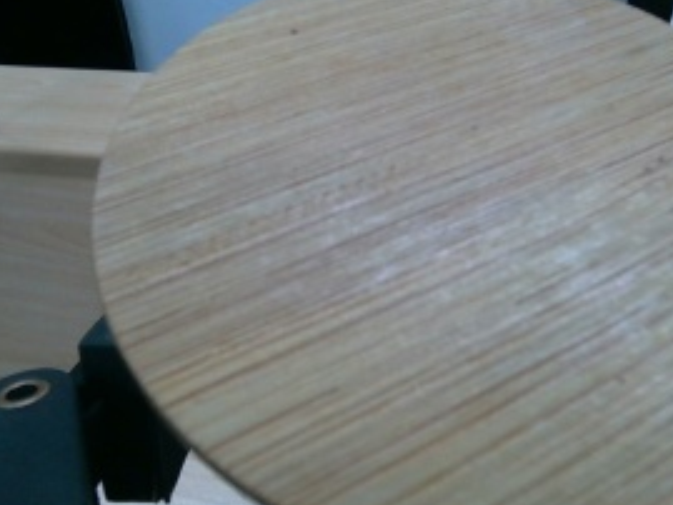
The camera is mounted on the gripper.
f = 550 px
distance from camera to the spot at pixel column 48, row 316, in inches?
~10.7 inches
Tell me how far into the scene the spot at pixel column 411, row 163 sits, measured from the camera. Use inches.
~2.7 inches
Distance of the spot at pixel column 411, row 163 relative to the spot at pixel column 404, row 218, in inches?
~0.3 inches
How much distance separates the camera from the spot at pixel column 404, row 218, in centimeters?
~6.4 centimeters
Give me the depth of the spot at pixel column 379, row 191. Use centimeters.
~6.6 centimeters
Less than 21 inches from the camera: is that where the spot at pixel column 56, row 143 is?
yes
